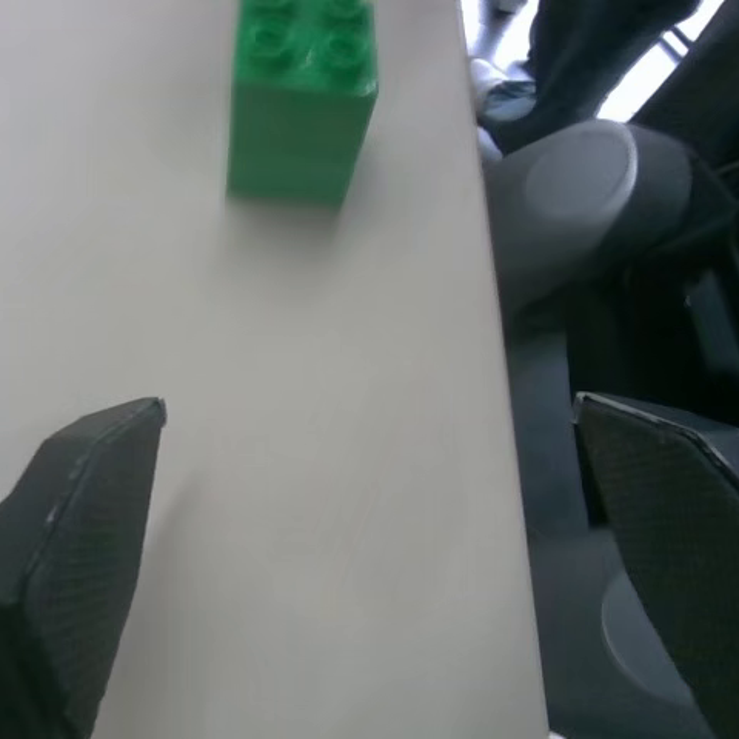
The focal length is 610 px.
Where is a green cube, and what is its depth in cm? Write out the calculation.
Location: (304, 94)
Edges: (231, 98), (374, 105)
Apparent span = sqrt((374 - 231)**2 + (105 - 98)**2) = 143 px
Actual span ~ 3.0 cm
Distance = focal length * actual span / apparent span = 610 * 3.0 / 143 = 12.8 cm
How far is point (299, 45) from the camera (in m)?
0.127
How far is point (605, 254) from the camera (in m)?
0.353
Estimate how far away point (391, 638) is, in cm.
11.6
